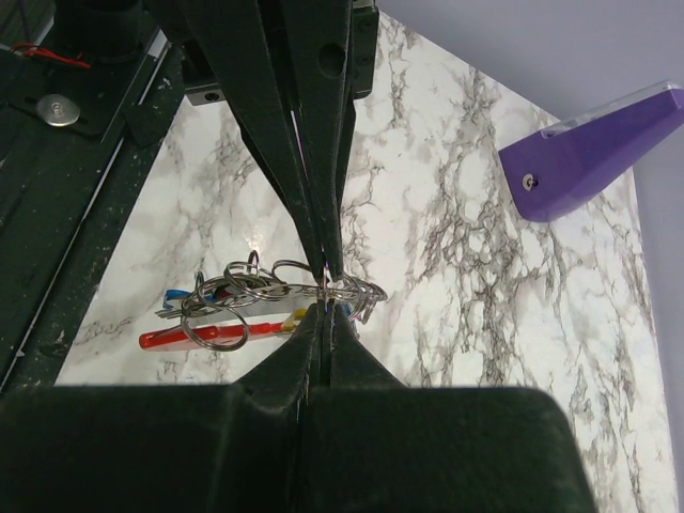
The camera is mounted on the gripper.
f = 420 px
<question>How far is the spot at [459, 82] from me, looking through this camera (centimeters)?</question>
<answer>59.6 centimeters</answer>
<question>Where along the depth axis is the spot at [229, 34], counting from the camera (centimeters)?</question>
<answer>11.2 centimeters</answer>
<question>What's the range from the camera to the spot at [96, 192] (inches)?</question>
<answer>13.5 inches</answer>
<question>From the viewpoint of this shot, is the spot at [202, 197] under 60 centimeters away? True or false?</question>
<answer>True</answer>
